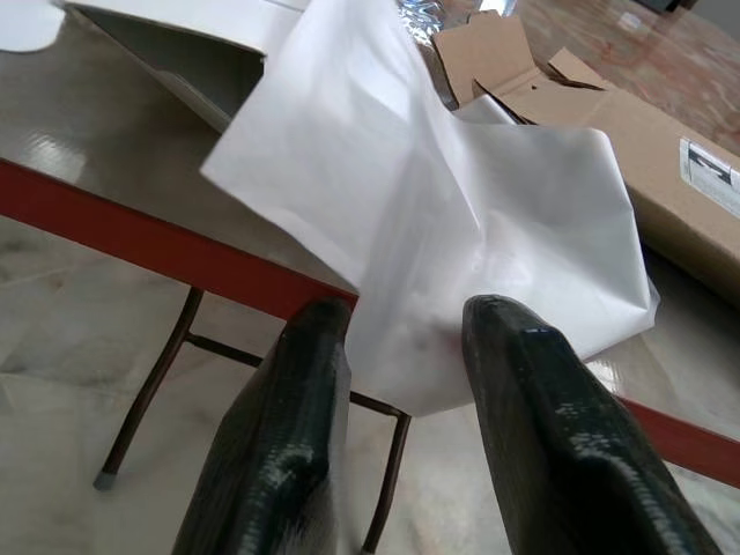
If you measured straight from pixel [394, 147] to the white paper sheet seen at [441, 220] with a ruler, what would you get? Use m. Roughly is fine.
0.02m
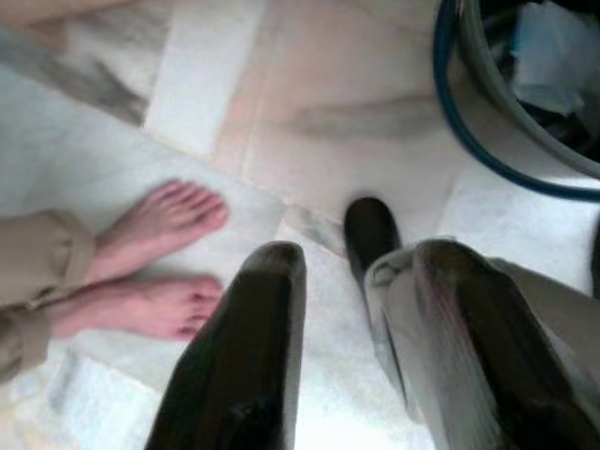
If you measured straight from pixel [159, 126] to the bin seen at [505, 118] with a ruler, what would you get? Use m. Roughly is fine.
0.47m
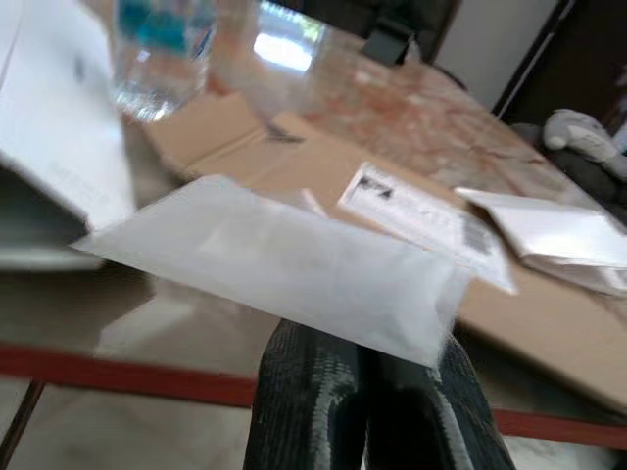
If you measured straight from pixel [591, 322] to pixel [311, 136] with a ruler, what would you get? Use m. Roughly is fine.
0.21m
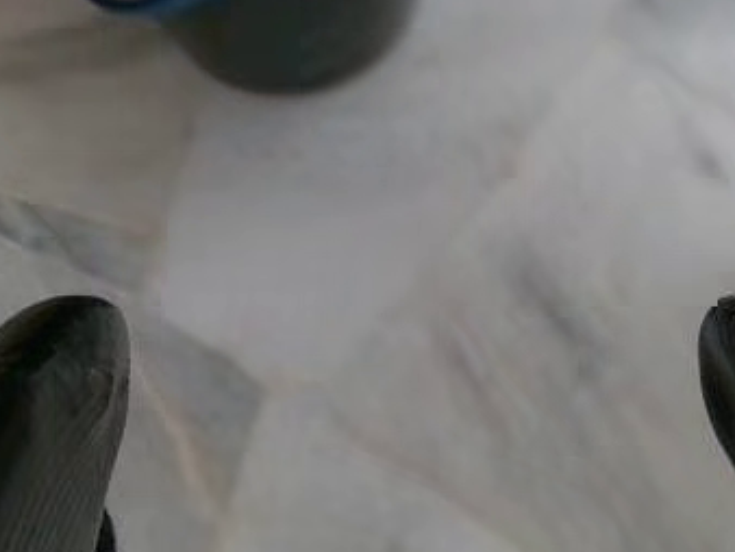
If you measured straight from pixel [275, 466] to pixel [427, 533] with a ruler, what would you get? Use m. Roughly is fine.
0.13m
